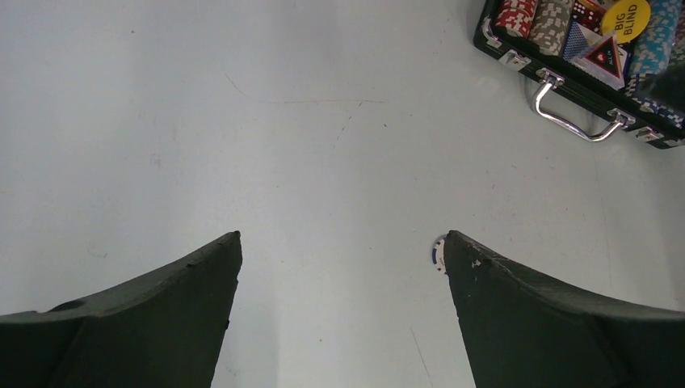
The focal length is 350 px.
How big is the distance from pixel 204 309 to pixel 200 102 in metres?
0.27

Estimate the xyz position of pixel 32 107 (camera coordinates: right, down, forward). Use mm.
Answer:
(-272, -76, 300)

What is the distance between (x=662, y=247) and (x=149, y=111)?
614 millimetres

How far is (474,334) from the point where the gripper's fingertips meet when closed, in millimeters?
63

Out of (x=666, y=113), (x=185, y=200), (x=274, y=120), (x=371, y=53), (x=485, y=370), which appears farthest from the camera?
(x=666, y=113)

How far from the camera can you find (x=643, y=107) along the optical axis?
0.40 m

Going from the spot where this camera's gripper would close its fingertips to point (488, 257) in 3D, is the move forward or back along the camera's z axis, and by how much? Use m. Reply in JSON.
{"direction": "back", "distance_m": 0.042}

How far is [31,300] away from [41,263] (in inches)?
1.19

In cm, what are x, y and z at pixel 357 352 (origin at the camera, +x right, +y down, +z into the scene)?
(1.2, 15.4, 33.7)

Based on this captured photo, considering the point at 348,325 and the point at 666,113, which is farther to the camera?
the point at 666,113

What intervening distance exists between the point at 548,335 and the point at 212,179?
307mm

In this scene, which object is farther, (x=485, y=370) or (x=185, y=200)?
(x=185, y=200)

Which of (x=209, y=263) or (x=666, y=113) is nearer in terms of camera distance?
(x=209, y=263)

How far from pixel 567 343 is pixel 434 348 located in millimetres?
320

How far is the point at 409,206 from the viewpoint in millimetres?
367

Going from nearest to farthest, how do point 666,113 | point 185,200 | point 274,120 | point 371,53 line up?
point 185,200 < point 274,120 < point 371,53 < point 666,113

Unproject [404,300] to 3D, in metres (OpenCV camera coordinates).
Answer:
(0.060, 0.108, 0.353)

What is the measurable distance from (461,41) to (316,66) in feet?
0.59

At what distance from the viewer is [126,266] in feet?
0.99

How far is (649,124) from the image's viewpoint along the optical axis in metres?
0.41

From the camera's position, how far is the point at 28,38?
306 millimetres

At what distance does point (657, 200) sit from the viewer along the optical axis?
445 mm

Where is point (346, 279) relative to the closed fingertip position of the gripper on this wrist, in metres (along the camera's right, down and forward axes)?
(0.003, 0.064, 0.193)

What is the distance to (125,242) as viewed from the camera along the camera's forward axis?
0.30 meters

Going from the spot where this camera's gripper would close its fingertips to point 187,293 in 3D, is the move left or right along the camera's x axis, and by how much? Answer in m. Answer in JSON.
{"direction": "left", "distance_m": 0.043}

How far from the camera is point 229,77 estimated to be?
1.119 ft

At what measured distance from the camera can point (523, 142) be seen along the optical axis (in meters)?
0.41
